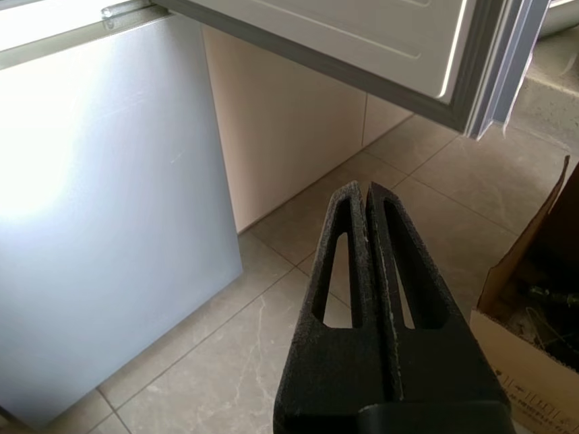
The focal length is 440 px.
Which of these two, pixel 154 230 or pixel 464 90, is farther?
pixel 154 230

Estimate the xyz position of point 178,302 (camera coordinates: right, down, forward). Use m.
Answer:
(-0.275, 0.212, 1.111)

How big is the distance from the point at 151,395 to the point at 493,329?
794 millimetres

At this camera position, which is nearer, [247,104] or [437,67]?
[437,67]

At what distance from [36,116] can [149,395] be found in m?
0.700

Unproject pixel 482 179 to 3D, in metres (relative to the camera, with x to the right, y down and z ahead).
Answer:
(0.707, -0.137, 1.532)

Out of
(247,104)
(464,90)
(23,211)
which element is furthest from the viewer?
(247,104)

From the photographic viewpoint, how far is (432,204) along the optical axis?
4.783 feet

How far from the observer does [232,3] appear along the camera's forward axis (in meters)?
0.594

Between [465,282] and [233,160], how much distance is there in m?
0.750

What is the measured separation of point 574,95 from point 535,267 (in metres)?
0.927

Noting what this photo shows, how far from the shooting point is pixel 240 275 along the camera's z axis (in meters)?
1.279

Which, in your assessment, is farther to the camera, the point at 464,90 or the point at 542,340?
the point at 542,340

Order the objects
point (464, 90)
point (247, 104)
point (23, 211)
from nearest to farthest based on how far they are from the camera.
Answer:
point (464, 90)
point (23, 211)
point (247, 104)

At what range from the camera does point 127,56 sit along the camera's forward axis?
711mm

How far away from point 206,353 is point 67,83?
0.723 m

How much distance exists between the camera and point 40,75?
638mm

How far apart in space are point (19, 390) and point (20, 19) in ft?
2.274

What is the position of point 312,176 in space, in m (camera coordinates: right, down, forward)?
(0.076, -0.130, 1.408)

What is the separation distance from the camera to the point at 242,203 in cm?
123.3

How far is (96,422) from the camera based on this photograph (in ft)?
3.376

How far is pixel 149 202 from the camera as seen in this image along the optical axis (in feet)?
2.925

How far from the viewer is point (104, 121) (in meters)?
0.740
